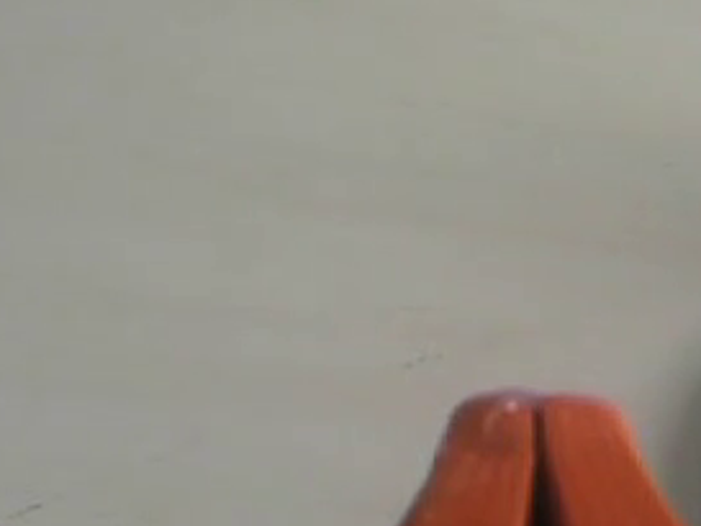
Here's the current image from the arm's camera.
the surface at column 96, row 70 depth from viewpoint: 49 cm
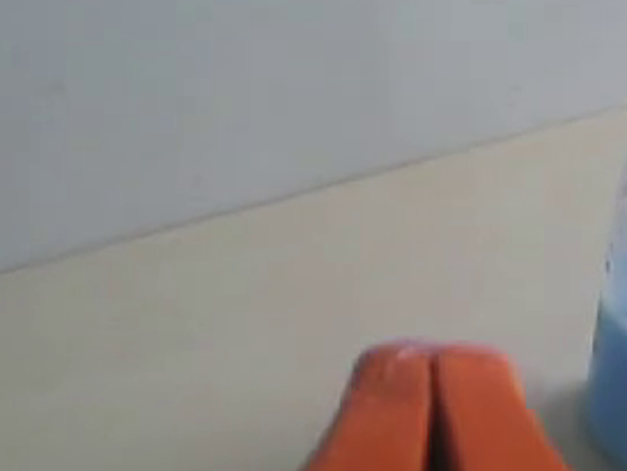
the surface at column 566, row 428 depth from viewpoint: 63 cm
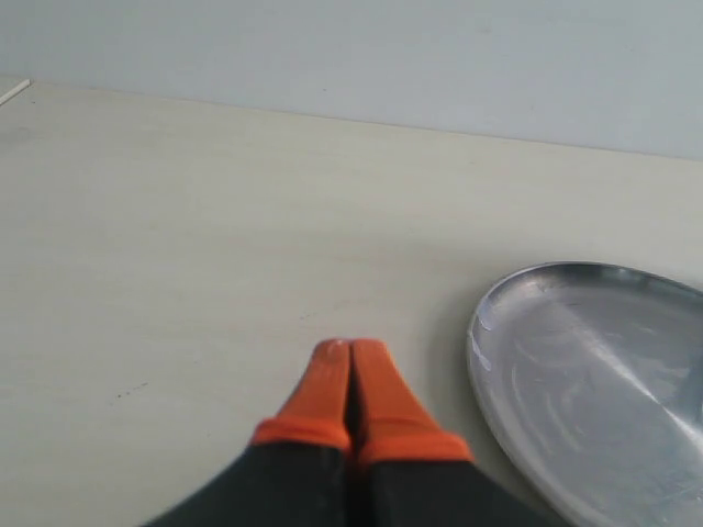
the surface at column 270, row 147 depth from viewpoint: 57 cm
